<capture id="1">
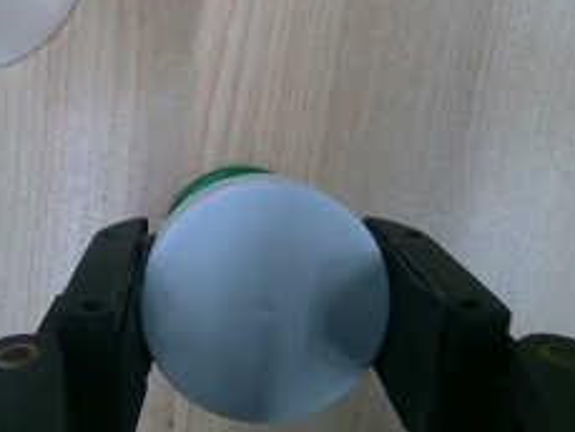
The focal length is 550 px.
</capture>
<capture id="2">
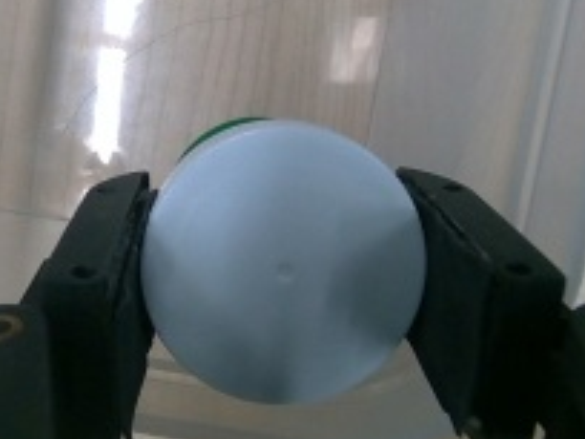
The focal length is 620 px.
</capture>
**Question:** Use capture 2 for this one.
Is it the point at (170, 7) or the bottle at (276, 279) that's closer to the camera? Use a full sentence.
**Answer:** Checking the point at (170, 7) against the bottle at (276, 279), the one with less depth is the bottle at (276, 279).

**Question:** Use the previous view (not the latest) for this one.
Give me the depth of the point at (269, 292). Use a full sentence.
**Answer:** Measured from the camera, the point at (269, 292) is 8.5 cm away.

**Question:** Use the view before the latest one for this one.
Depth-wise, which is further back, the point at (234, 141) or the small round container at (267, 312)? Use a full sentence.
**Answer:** From the camera's viewpoint, the farther of the point at (234, 141) and the small round container at (267, 312) is the point at (234, 141).

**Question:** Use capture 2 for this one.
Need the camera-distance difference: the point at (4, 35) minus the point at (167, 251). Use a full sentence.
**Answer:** Seen from the camera, the point at (4, 35) lies further off than the point at (167, 251) by about 8.3 cm.

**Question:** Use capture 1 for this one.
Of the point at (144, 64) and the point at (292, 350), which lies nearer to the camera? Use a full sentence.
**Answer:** Between the point at (144, 64) and the point at (292, 350), the one that comes first in depth is the point at (292, 350).

